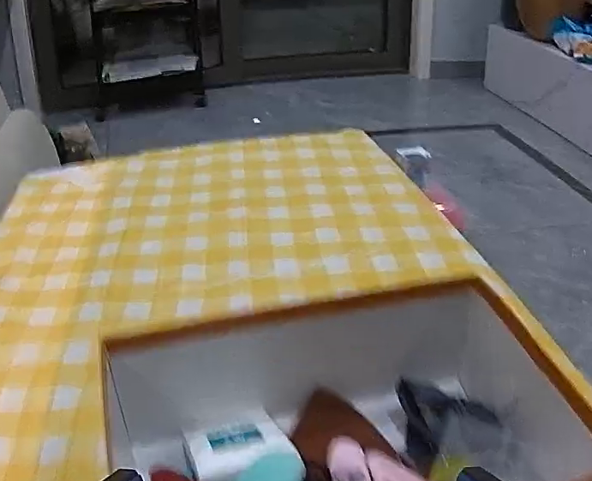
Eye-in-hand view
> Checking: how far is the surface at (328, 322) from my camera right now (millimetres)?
469 millimetres
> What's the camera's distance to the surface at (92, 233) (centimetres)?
79.0 centimetres
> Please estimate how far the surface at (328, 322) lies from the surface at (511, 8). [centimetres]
242.9 centimetres
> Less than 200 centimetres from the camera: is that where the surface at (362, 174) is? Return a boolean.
true
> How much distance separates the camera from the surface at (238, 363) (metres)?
0.464 metres
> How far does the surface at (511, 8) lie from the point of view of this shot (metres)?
2.474 metres
